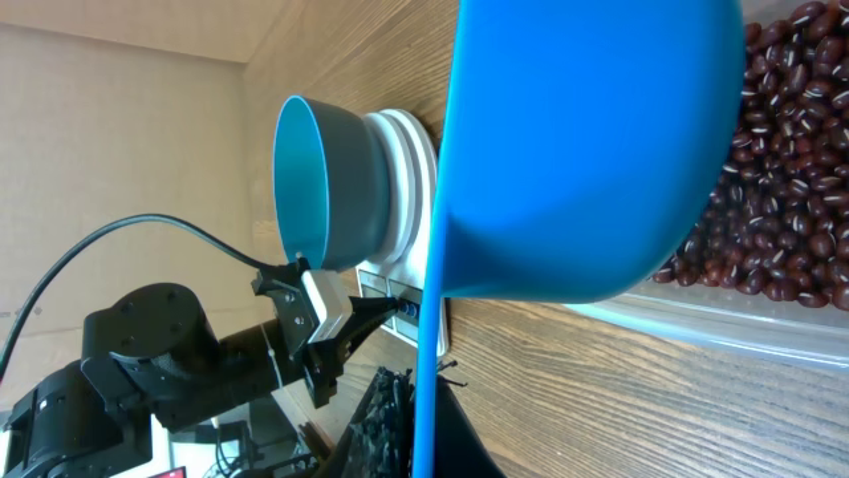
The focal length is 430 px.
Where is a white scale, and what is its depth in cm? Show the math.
Location: (390, 272)
Opposite edges: (390, 332), (401, 111)
Size in the image = √((401 - 390)² + (332 - 111)²) = 221 px
Real size ≈ 22.2 cm
Depth = focal length · real size / size in the image = 430 · 22.2 / 221 = 43.2 cm
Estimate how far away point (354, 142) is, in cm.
33.7
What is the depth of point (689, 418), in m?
0.21
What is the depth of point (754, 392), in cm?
18.5
